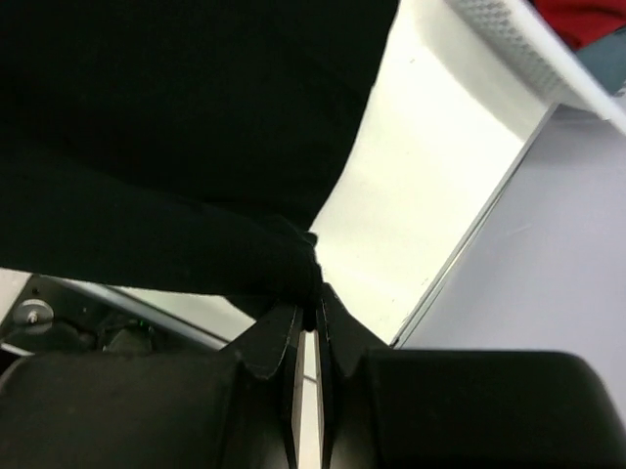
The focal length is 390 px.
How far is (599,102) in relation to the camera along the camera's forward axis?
12.83 inches

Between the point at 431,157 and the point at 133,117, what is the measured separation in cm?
29.0

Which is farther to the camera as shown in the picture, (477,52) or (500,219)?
(500,219)

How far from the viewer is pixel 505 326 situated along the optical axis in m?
0.41

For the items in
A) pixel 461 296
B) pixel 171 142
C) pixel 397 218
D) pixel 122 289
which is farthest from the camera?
pixel 461 296

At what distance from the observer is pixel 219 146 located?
31.6 cm

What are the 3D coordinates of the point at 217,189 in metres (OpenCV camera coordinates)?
(-0.077, -0.037, 0.325)

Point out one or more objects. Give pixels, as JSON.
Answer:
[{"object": "basket", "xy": [529, 54]}]

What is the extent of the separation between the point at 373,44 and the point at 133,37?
8.08 inches

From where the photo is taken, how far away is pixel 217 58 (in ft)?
0.99

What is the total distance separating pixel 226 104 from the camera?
0.31 m

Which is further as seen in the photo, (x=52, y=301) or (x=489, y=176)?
(x=489, y=176)

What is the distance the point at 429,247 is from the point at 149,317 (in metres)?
0.30

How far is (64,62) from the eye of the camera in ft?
0.88

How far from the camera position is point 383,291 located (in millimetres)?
433

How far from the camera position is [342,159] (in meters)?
0.37

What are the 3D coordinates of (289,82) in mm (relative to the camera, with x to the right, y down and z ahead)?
(-17, -128, 327)

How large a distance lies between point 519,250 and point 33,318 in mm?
495
